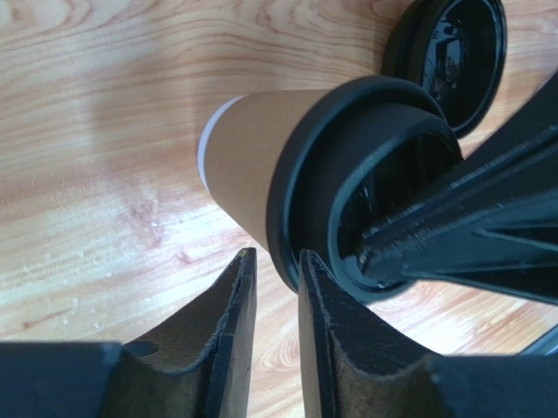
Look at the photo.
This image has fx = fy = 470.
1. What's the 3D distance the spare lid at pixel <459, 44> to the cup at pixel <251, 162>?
0.184 m
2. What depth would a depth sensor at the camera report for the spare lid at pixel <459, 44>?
0.287 m
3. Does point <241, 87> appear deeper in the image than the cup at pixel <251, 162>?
yes
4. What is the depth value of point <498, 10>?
0.276 m
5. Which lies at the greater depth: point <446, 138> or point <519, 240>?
point <446, 138>
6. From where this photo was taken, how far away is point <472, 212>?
0.135 m
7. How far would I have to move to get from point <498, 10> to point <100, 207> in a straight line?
0.253 m
